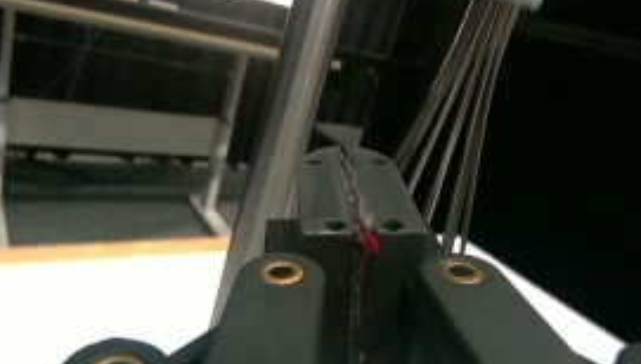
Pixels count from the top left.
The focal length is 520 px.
How much distance separates the camera from the point at (616, 17), in meters? A rough figure will do. Tell me briefly. Answer: It's about 1.2 metres away.
The point at (202, 199) — depth, in meters? A rough figure will do. Tell me briefly. Answer: Estimated at 2.0 metres.
What's the camera depth reading for the point at (592, 98), in meters? A rough figure will do. Tell me briefly. Answer: About 1.3 metres.
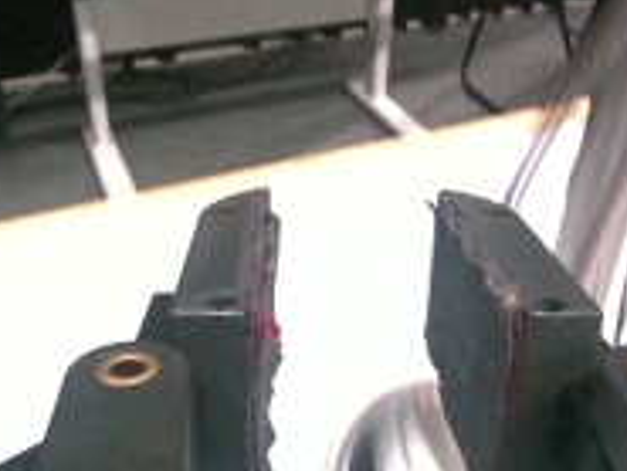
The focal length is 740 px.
How much distance separates the camera from the point at (123, 5), in meters? A rough figure will do. Tell me briefly. Answer: It's about 1.6 metres away.
The point at (466, 69) — depth, in meters? A rough figure will do. Tell me briefly. Answer: Estimated at 2.2 metres.
What's the camera depth reading for the point at (306, 66), in meters? A rough figure will do. Tell me briefly. Answer: About 2.2 metres.
